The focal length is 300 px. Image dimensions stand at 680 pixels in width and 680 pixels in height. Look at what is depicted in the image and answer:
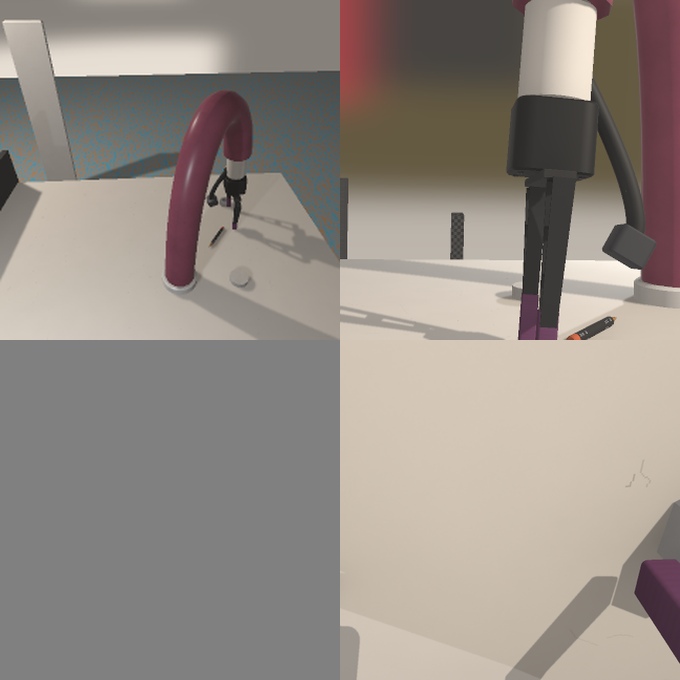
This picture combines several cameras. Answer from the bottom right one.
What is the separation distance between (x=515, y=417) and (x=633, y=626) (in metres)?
0.095

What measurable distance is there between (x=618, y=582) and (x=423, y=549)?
67mm

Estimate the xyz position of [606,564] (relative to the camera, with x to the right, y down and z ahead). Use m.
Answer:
(0.032, 0.018, 0.101)

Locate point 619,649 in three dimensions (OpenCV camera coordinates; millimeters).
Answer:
(45, 58, 127)

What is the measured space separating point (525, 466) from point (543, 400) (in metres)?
0.017

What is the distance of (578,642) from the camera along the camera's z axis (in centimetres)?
12.0

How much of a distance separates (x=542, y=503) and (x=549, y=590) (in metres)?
0.034

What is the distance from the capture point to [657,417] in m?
0.079

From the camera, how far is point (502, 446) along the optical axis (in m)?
0.075

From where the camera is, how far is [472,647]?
0.112 metres

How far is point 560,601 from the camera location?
10.7 cm

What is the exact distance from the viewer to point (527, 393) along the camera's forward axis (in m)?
0.070

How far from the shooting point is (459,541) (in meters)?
0.087

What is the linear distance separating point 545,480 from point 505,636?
6.3 cm

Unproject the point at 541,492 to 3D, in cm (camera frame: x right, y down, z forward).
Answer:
(0.9, -0.5, 8.4)

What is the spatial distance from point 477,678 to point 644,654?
2.80 inches

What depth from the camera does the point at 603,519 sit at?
92 millimetres

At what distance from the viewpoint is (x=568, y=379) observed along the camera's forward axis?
7.0 centimetres
